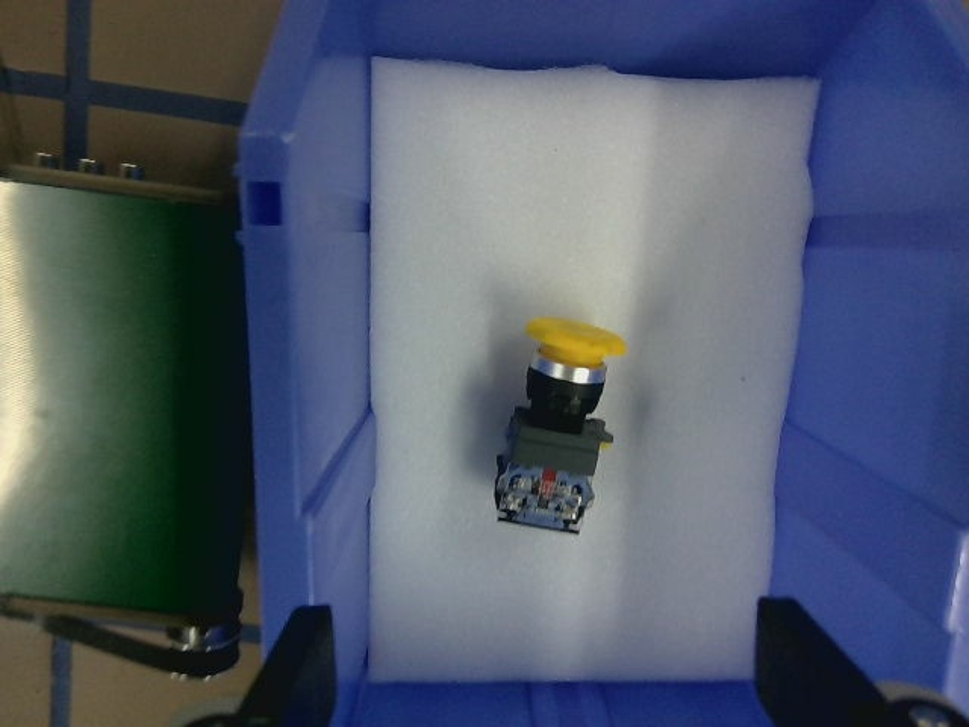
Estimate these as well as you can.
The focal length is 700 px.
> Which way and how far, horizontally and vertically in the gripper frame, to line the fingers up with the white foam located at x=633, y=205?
4.5 centimetres right, then 10.6 centimetres up
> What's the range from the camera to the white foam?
27.7 centimetres
